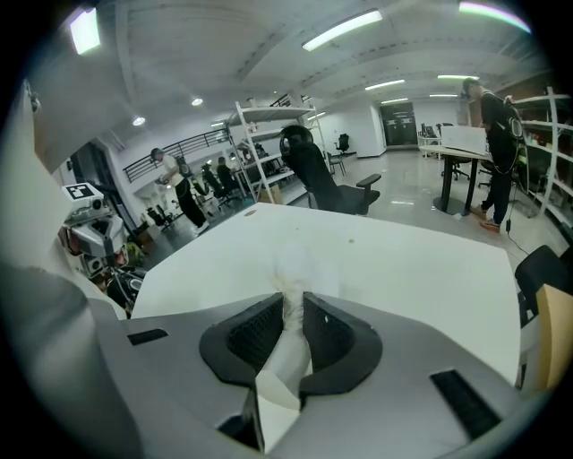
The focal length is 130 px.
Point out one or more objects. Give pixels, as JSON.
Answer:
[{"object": "tissue", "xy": [290, 261]}]

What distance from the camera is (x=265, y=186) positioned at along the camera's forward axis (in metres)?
2.13

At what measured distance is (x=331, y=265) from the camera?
7.81 inches

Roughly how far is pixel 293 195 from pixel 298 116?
7.032 ft

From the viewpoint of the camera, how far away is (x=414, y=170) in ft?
8.06

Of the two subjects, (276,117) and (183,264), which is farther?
(276,117)

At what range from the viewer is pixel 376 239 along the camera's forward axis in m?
0.21

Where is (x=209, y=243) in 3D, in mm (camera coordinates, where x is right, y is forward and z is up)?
(-288, 416, -50)

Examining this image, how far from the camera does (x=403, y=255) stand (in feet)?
0.54

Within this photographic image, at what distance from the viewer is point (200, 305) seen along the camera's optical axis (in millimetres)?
196

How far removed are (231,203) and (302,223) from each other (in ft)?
12.55

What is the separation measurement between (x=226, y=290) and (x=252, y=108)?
8.173ft

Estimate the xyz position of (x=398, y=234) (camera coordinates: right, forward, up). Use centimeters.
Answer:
(18.5, 20.3, -1.0)

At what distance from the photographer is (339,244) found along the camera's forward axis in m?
0.23

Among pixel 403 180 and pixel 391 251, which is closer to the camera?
pixel 391 251

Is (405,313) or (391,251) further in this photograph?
(391,251)

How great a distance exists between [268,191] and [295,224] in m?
1.98

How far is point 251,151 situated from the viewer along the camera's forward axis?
204.1 centimetres
